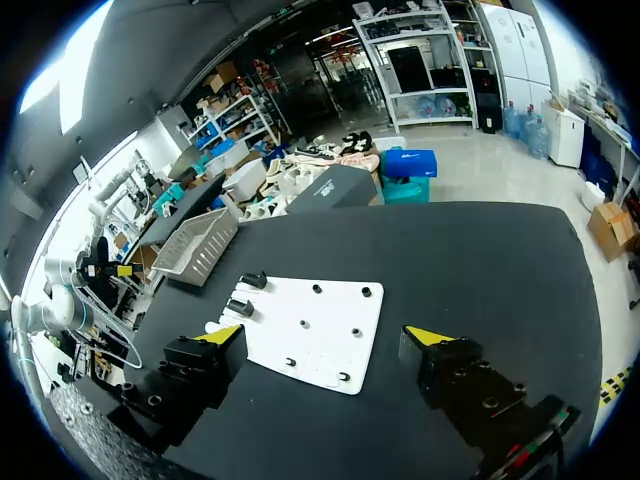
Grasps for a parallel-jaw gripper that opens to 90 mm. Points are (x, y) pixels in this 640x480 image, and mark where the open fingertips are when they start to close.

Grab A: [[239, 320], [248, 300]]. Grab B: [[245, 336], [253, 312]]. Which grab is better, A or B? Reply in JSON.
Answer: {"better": "A", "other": "finger_hits_object"}

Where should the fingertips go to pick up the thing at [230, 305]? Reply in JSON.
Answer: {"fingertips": [[244, 295], [244, 326]]}

